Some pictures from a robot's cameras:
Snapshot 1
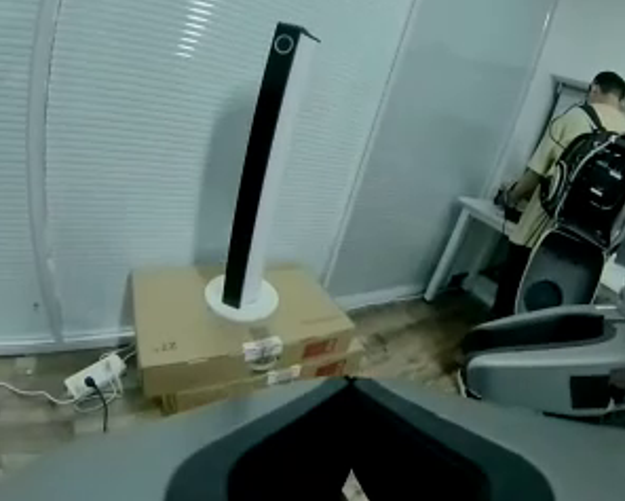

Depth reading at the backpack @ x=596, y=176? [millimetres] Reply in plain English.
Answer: About 839 mm.
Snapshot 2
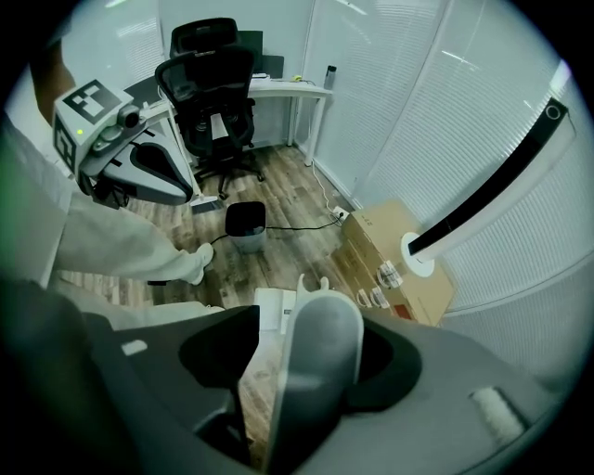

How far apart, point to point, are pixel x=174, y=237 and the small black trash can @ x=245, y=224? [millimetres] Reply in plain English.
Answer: Just about 593 mm.
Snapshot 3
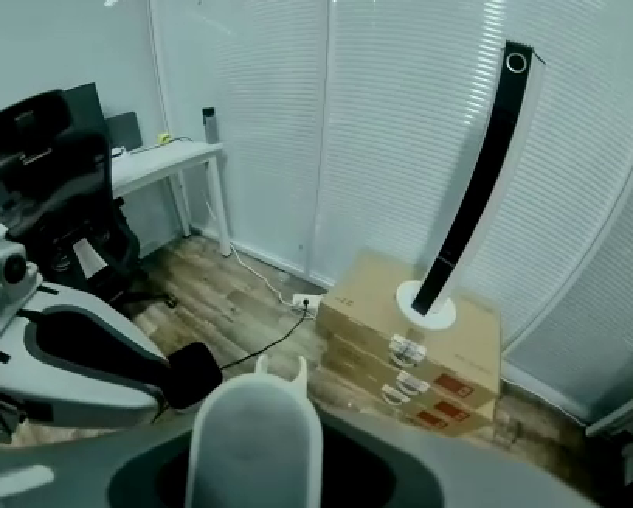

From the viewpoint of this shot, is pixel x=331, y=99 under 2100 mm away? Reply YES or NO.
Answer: YES
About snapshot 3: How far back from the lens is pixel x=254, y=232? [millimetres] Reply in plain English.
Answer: About 1495 mm.
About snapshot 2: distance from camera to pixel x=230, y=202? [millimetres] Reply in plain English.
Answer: Depth: 1073 mm.
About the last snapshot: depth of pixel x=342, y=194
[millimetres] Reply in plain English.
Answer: 1098 mm or so.
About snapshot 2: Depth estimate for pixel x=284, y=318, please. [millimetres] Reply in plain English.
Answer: Close to 680 mm.
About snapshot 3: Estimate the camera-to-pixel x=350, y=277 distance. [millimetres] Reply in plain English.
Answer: It's about 960 mm away.
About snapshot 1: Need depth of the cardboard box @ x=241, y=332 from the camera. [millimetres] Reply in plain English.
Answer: About 958 mm from the camera.
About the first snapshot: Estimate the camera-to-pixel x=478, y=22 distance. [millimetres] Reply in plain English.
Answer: Somewhere near 1203 mm.
